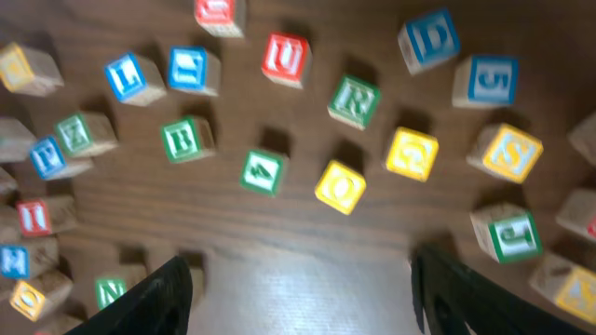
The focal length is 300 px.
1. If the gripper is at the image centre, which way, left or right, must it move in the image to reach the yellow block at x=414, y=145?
right
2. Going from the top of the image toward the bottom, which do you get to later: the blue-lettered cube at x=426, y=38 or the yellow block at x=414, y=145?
the yellow block
